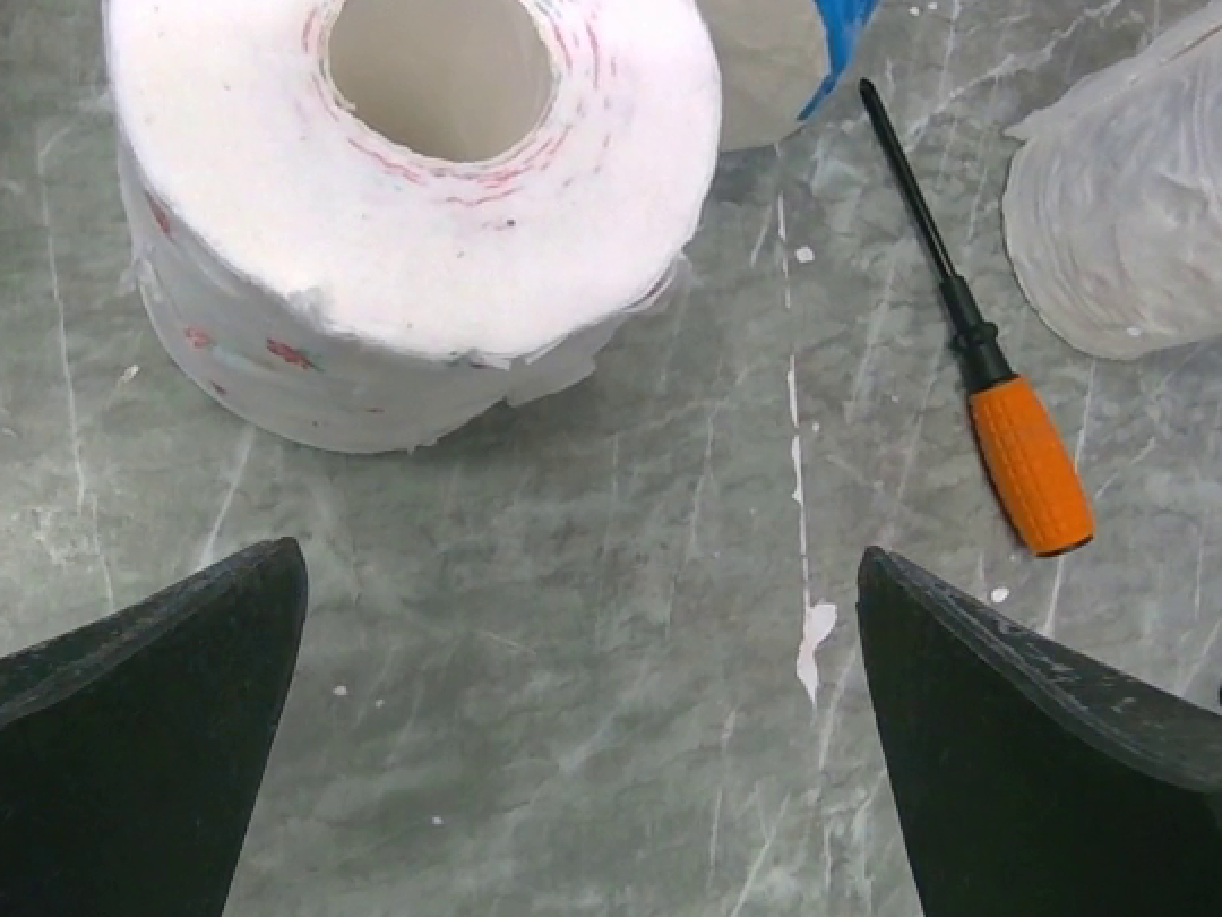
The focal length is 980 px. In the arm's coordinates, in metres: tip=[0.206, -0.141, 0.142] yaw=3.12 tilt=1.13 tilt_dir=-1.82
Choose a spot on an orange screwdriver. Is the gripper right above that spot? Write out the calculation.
Orange screwdriver: at (1030, 467)
Spot straight below the gripper: (384, 597)
Error right in the image ≈ 0.218 m
Error up in the image ≈ 0.049 m
Image right, in the arm's axes = (cos(yaw), sin(yaw)) = (cos(3.12), sin(3.12)) = (-1.000, 0.022)
Image up, in the arm's axes = (-sin(yaw), cos(yaw)) = (-0.022, -1.000)
Move = error right × image right + error up × image up = 0.218 × (-1.000, 0.022) + 0.049 × (-0.022, -1.000) = (-0.219, -0.044) m
Target = tip + move = (0.206, -0.141) + (-0.219, -0.044) = (-0.013, -0.185) m
Length of the move = √((-0.219)² + (-0.044)²) = 0.223 m
Lined up (within 0.02 m)? 0.223 ≥ 0.02, so no
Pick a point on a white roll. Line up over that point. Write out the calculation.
White roll: at (1216, 213)
Spot straight below the gripper: (384, 597)
Error right in the image ≈ 0.237 m
Error up in the image ≈ 0.122 m
Image right, in the arm's axes = (cos(yaw), sin(yaw)) = (cos(3.12), sin(3.12)) = (-1.000, 0.022)
Image up, in the arm's axes = (-sin(yaw), cos(yaw)) = (-0.022, -1.000)
Move = error right × image right + error up × image up = 0.237 × (-1.000, 0.022) + 0.122 × (-0.022, -1.000) = (-0.240, -0.117) m
Target = tip + move = (0.206, -0.141) + (-0.240, -0.117) = (-0.034, -0.258) m
Length of the move = √((-0.240)² + (-0.117)²) = 0.267 m
Lined up before the move (within 0.02 m)? 0.267 ≥ 0.02, so no
